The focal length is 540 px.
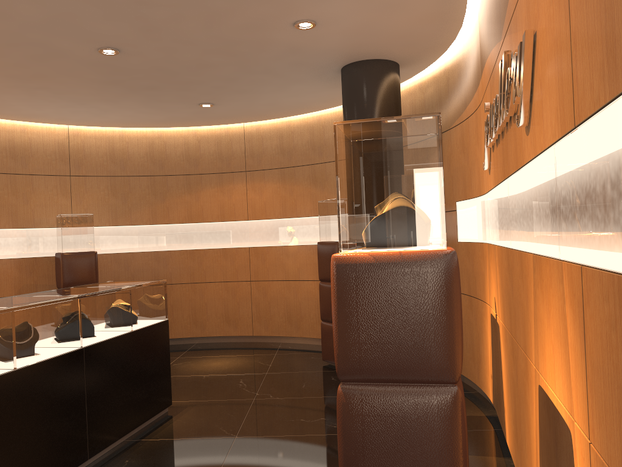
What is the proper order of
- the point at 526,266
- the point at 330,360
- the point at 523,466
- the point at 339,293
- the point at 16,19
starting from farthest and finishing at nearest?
the point at 330,360
the point at 16,19
the point at 523,466
the point at 526,266
the point at 339,293

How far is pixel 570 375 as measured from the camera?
177cm

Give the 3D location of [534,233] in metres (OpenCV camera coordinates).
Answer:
(0.97, 0.00, 2.34)

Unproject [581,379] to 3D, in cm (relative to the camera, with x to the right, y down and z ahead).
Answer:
(82, 44, 163)

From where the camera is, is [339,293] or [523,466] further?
[523,466]

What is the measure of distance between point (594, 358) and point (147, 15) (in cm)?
389

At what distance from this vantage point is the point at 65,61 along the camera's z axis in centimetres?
505

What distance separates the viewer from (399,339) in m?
1.96

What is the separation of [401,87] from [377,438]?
5200 millimetres

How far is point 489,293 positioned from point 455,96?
2066mm

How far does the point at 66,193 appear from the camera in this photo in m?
7.77

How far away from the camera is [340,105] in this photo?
7249 mm

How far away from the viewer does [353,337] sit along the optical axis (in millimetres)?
2000

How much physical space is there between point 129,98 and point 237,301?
133 inches

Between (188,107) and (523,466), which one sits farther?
(188,107)

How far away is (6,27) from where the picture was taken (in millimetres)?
4221

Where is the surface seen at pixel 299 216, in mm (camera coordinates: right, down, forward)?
(-164, -252, 7853)

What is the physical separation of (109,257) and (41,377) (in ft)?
15.8

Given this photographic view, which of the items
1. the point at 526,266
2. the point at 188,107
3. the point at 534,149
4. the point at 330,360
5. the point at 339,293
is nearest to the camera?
the point at 339,293

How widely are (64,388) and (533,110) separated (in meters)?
3.30

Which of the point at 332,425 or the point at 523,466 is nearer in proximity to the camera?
the point at 523,466

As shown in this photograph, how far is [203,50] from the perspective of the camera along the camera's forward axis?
4936 mm

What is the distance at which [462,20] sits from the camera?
177 inches
